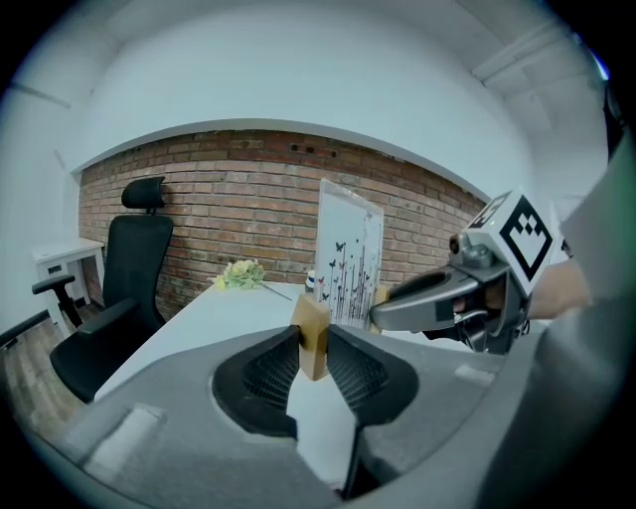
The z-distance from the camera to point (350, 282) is 11.9 centimeters.
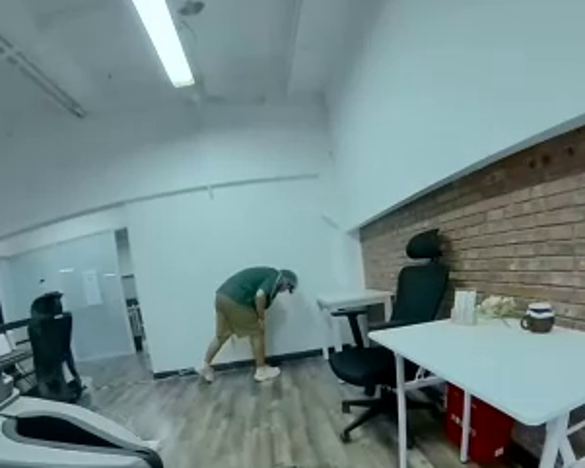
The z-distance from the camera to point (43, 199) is 320.7 centimeters.
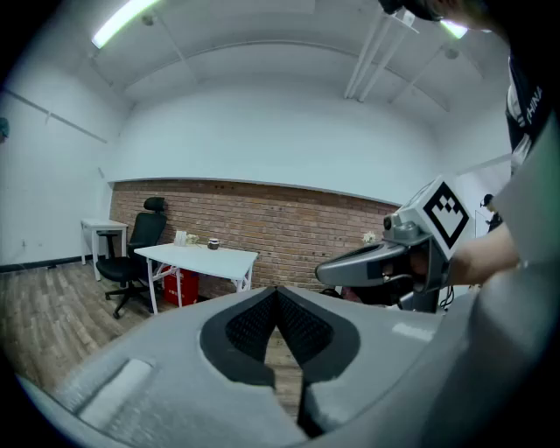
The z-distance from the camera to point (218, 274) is 62.1 centimeters.
